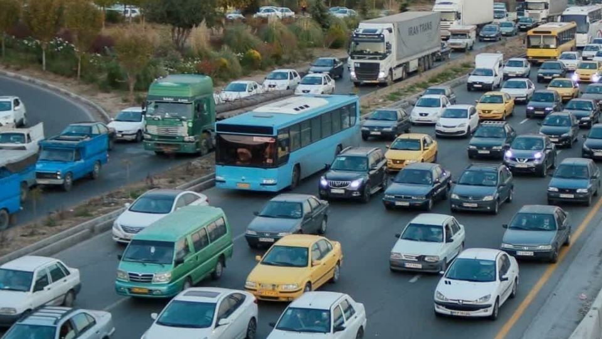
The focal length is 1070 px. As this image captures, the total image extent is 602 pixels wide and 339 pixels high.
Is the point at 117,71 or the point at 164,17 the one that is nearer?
the point at 117,71

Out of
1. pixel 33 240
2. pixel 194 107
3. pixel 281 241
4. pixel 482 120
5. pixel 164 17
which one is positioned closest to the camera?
pixel 281 241

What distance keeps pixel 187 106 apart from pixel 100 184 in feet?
18.0

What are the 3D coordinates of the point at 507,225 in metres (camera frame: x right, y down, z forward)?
(5.49, 1.49, 28.38)

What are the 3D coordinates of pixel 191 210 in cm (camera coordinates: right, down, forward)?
(-272, 102, 2656)

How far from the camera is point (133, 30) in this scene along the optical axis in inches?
2436

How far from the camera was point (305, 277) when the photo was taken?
2369 centimetres

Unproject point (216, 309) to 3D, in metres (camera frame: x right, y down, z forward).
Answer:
(-1.60, 2.66, 20.23)

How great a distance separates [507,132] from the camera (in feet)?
136

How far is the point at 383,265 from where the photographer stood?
27484 mm

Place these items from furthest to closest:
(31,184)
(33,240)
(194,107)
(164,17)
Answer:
(164,17), (194,107), (31,184), (33,240)

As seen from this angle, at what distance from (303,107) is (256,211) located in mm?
6564

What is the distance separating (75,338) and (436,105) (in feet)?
105

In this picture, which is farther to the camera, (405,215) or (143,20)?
(143,20)

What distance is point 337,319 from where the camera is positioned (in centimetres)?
2006

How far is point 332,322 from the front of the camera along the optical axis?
65.1 feet

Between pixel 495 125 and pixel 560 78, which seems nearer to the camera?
pixel 495 125

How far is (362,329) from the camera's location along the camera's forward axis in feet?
68.7

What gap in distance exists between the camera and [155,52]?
68.4 m

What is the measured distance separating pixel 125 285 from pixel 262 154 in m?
12.1

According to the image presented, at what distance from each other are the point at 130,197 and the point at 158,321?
14788 mm

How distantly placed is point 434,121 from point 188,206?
75.2 ft

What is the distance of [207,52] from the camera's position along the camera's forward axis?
69125 mm
